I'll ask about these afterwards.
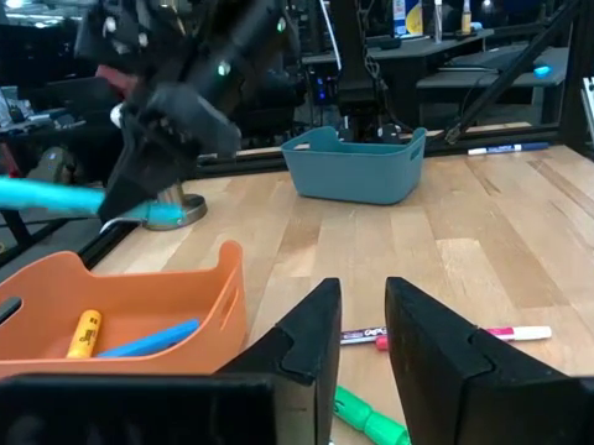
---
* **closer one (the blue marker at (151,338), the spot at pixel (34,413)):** The spot at pixel (34,413).
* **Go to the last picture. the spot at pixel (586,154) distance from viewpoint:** 0.64 m.
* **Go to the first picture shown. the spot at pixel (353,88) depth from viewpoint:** 0.66 m.
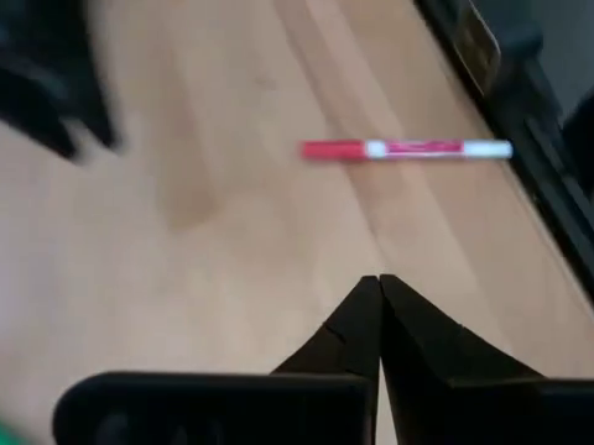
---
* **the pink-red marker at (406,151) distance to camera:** 0.27 m.
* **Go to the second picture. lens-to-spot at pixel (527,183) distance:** 0.23 m.
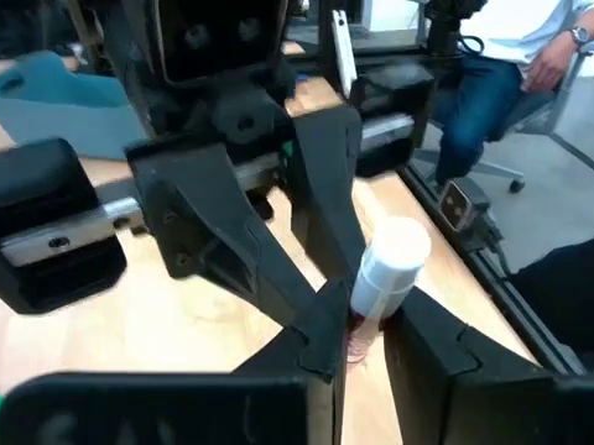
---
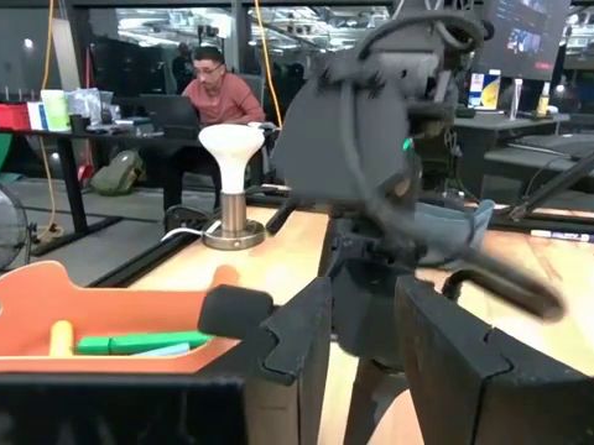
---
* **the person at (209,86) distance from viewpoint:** 2.72 m.
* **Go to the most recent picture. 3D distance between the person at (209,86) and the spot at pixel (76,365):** 2.68 m.
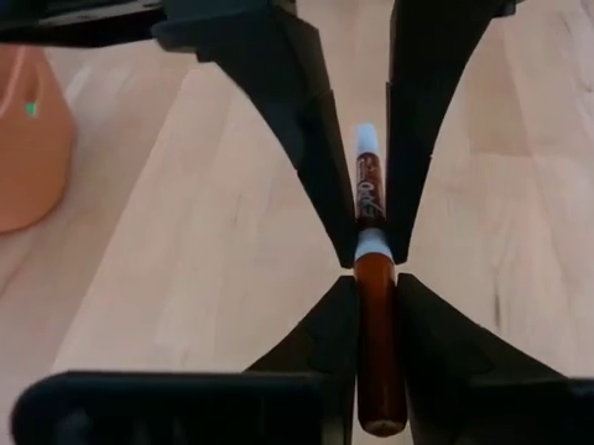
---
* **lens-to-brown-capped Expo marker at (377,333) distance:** 0.09 m.
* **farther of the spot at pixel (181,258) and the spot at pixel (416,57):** The spot at pixel (181,258).
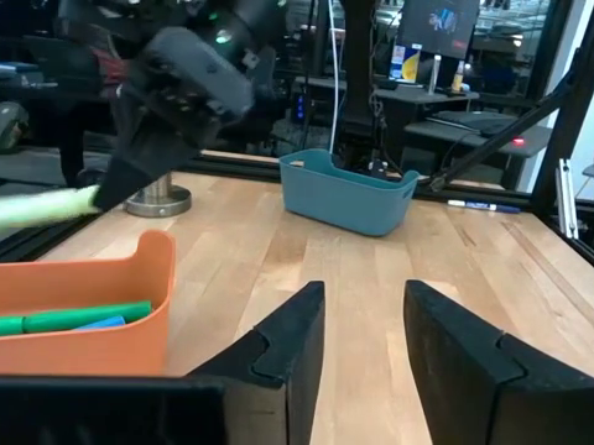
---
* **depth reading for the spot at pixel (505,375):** 0.06 m.
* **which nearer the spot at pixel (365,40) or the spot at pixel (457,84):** The spot at pixel (365,40).
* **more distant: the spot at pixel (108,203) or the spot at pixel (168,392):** The spot at pixel (108,203).
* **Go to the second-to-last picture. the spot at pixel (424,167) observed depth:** 0.11 m.
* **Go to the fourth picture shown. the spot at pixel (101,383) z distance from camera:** 0.04 m.
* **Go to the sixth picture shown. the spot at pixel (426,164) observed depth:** 1.20 m.
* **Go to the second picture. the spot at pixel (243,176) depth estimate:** 0.30 m.
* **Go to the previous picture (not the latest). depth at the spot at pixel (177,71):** 0.36 m.
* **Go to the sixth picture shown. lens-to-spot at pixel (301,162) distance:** 0.70 m.
